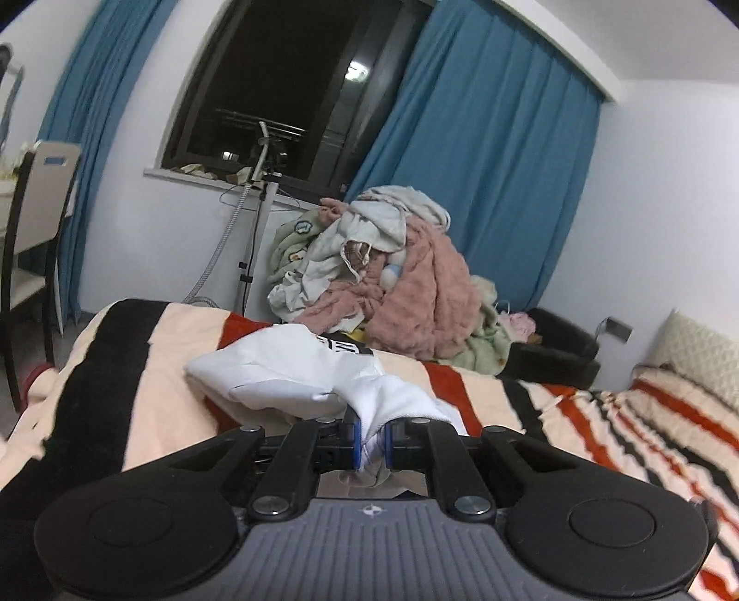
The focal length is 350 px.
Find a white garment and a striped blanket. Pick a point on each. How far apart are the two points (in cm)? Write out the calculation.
White garment: at (409, 199), depth ≈ 136.1 cm
Striped blanket: at (121, 405), depth ≈ 29.4 cm
Offset in the image plane ≈ 73.8 cm
Depth offset = 136.1 - 29.4 = 106.7 cm
Total distance = √(offset in the image plane² + depth offset²) = √(73.8² + 106.7²) = 129.7 cm
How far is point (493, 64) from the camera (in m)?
1.422
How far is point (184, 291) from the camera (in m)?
1.504
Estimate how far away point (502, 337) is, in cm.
145.2
